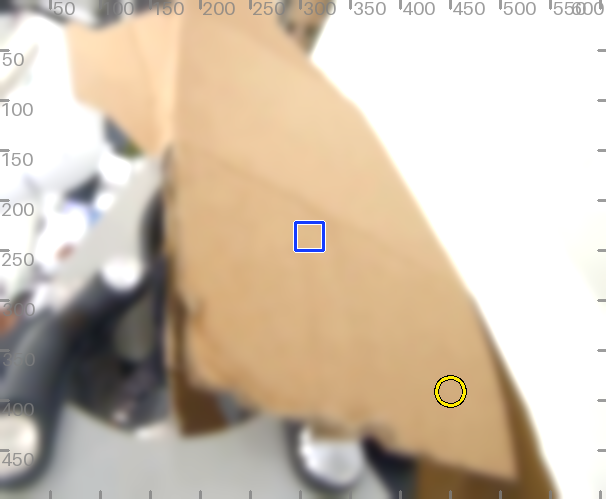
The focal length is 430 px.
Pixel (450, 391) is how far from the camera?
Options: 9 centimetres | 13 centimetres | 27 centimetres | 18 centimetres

9 centimetres

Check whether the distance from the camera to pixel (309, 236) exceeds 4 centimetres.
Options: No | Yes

Yes

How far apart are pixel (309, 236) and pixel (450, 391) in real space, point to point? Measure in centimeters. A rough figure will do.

4 centimetres

